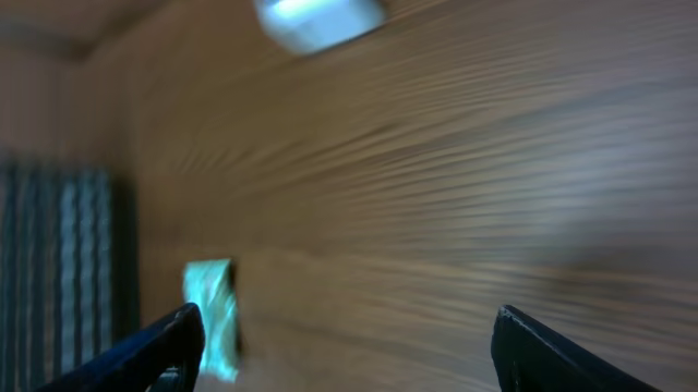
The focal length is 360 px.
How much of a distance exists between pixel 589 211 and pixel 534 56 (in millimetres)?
116

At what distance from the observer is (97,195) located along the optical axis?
0.529 meters

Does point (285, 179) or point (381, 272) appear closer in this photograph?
point (381, 272)

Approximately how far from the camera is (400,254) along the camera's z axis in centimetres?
30.6

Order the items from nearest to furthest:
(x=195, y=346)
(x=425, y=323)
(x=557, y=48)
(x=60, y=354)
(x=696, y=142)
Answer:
(x=195, y=346) < (x=696, y=142) < (x=557, y=48) < (x=425, y=323) < (x=60, y=354)

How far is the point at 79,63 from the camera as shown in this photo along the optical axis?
2.444ft

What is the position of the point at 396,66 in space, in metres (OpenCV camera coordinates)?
(0.045, -0.114, 0.317)

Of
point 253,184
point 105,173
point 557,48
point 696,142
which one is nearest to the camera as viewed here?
point 696,142

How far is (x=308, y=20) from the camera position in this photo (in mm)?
313

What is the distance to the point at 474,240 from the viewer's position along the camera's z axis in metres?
0.272

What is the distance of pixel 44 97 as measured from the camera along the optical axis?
85.8cm

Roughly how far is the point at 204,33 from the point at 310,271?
14.40 inches

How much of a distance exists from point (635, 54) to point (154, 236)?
593mm

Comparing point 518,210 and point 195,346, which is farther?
point 518,210

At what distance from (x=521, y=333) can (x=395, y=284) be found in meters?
0.233

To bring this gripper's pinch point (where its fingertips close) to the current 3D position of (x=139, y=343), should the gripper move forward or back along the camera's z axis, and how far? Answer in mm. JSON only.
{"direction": "back", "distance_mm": 25}

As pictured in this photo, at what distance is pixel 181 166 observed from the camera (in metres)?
0.505

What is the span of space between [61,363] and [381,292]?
443mm

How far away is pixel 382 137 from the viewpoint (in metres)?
0.322

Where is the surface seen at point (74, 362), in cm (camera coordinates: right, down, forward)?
(-36.1, 22.3, 46.6)

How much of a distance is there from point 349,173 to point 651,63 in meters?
0.231

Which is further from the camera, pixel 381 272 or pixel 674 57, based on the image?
pixel 381 272

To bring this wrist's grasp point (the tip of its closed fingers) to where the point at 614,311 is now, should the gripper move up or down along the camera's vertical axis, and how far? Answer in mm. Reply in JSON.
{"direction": "down", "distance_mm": 40}

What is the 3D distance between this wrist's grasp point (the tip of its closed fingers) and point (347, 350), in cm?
26.3

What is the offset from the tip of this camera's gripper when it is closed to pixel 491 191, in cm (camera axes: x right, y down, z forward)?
(11.0, -3.7, 17.2)

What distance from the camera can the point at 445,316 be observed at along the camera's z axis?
281 millimetres

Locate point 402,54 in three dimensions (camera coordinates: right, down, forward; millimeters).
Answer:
(51, -124, 314)
